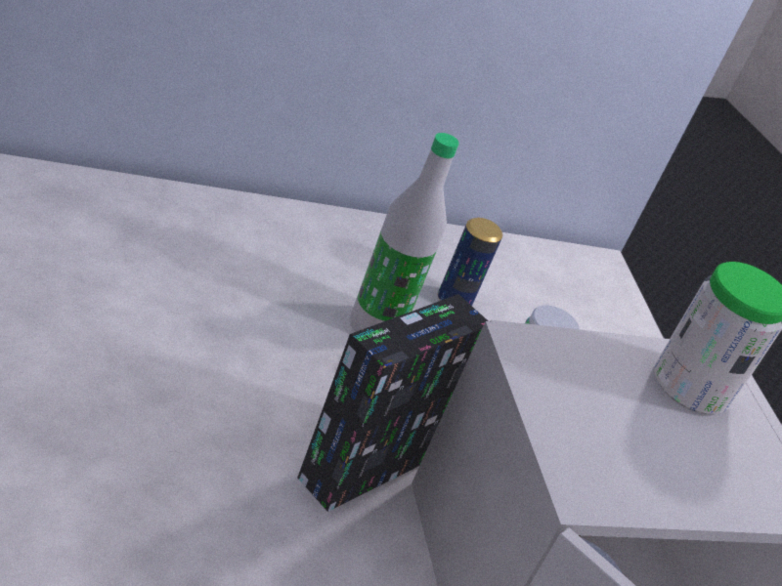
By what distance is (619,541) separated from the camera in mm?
1331

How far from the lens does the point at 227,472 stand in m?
1.254

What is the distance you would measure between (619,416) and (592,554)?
192mm

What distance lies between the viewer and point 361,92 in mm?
1622

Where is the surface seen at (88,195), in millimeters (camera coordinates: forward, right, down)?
(1566, -418, -135)

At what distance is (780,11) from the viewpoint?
4576 millimetres

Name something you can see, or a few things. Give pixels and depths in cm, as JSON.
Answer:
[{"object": "can", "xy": [471, 260], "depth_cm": 155.3}, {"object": "box", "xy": [388, 399], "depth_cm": 117.3}]

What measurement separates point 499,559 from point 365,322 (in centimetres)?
48.2

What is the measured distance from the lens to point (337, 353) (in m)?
1.465

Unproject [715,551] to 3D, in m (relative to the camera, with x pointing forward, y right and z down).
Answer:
(1.246, 0.357, 0.285)

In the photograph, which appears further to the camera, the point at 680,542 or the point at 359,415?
the point at 680,542

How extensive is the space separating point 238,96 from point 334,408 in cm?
58.7

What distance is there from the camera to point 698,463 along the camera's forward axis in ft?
3.599

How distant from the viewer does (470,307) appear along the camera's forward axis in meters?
1.243

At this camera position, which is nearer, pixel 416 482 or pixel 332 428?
pixel 332 428

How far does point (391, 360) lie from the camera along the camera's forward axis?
1133mm

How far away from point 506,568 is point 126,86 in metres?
0.874

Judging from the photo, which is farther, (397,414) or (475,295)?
(475,295)
